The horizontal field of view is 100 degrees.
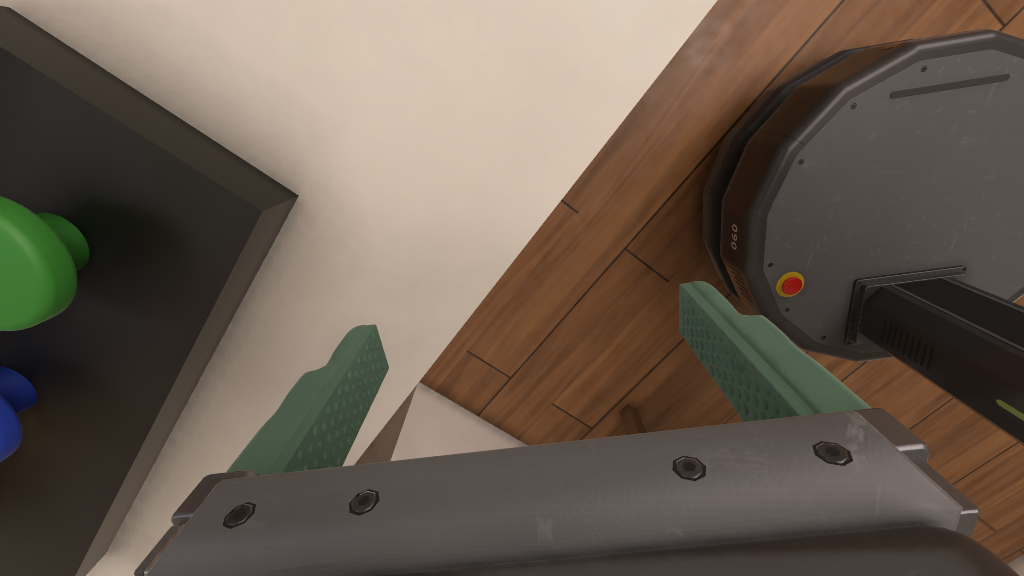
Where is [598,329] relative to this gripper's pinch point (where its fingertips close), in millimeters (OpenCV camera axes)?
(210, 89, 927)

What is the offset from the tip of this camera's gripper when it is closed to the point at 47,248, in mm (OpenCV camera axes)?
(-187, -30, 7)

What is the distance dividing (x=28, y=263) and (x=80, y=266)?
1.53 inches

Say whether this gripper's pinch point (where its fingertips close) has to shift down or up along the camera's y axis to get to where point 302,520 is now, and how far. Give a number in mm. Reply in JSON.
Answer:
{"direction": "down", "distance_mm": 21}

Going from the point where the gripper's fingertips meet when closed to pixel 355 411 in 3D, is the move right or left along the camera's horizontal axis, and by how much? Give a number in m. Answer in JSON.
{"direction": "left", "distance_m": 0.054}

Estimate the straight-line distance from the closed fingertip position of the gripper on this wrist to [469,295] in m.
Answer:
0.089

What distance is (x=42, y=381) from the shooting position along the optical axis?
0.753 ft

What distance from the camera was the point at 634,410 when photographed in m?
1.170

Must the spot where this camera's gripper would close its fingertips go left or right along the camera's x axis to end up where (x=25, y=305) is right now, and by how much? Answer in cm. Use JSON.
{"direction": "left", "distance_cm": 19.9}

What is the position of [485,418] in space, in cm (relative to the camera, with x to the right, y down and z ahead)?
(-7.3, 36.0, 120.3)

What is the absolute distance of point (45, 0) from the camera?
19.2 centimetres

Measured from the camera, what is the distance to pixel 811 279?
2.507 ft

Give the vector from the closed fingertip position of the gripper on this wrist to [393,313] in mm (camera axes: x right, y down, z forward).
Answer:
(-74, 0, 88)

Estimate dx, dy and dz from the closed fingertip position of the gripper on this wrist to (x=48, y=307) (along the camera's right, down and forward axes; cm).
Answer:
(-19.2, -0.7, 1.3)

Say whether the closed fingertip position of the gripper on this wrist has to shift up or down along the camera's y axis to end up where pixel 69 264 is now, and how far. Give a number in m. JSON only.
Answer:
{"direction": "up", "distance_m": 0.024}

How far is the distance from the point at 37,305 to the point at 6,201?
0.041 metres

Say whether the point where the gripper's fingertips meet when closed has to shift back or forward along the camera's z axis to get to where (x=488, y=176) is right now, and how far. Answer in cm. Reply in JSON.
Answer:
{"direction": "forward", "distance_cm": 5.7}

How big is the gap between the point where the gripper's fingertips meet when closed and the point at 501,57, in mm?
126

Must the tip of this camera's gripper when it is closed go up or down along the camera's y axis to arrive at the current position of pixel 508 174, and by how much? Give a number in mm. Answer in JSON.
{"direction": "up", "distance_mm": 72}
